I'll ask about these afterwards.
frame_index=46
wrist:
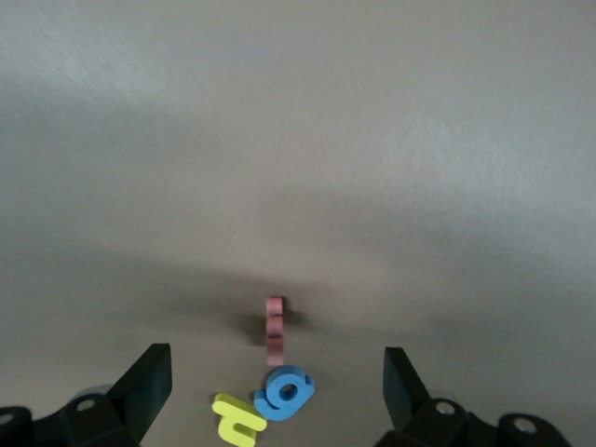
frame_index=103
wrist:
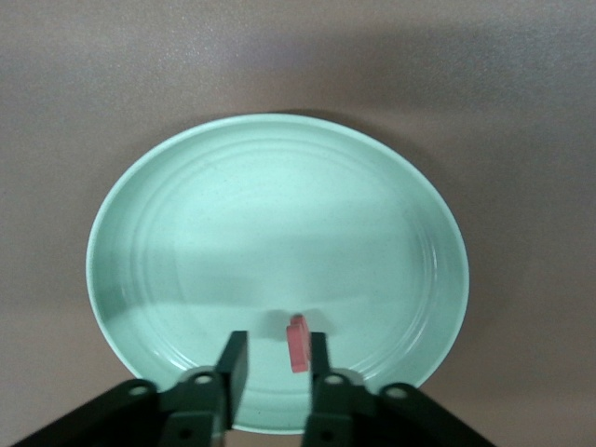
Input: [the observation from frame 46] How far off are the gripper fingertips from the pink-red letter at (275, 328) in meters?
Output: around 0.024 meters
